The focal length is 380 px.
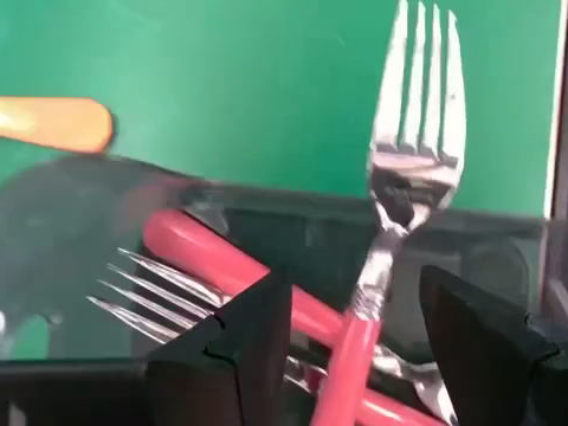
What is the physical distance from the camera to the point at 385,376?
151 mm

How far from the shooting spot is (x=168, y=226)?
15.0 cm

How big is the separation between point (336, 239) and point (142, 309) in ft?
0.275

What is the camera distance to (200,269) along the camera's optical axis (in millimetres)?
148

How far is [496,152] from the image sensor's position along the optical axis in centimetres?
17.2

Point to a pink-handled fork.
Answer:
(414, 154)

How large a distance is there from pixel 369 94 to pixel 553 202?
103 mm

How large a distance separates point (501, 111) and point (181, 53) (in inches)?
5.74

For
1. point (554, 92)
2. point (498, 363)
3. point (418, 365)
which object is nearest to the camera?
point (498, 363)

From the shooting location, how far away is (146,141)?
0.525 ft

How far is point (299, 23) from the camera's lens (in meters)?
0.165

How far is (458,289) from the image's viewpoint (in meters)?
0.085

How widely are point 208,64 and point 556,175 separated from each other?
0.553 ft

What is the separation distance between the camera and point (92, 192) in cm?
15.9

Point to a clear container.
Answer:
(271, 219)

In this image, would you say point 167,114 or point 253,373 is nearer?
point 253,373

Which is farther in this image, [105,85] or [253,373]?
[105,85]

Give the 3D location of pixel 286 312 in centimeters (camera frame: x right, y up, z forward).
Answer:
(0.1, -2.5, 9.5)

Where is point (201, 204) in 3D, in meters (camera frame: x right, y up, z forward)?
(-0.033, 0.004, 0.162)
